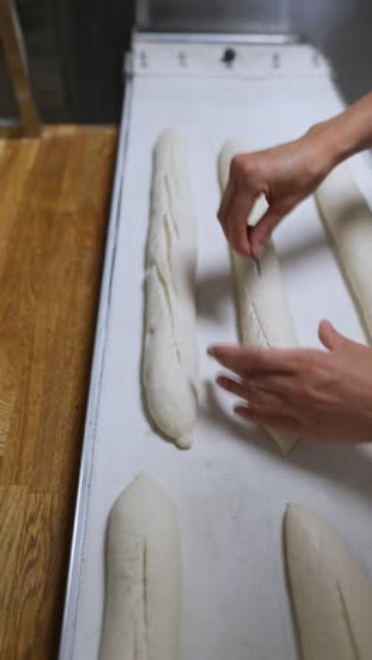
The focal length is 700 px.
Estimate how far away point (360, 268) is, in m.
0.828
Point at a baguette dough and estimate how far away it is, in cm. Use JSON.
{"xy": [171, 295], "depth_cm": 80.5}
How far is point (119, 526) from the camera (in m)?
0.651
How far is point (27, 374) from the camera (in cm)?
83.1
